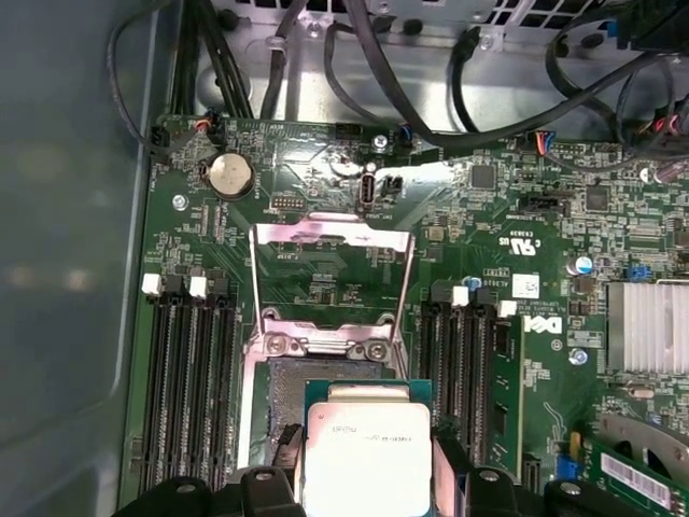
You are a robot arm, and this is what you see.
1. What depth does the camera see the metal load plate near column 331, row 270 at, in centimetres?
20.4 centimetres.
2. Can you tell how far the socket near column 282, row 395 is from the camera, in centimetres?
19.5 centimetres.
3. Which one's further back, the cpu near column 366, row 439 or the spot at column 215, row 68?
The spot at column 215, row 68.
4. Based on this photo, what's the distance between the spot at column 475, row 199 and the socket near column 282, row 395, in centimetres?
13.1 centimetres.
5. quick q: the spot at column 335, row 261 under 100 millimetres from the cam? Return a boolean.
False
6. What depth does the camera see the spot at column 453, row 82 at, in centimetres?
22.1 centimetres.
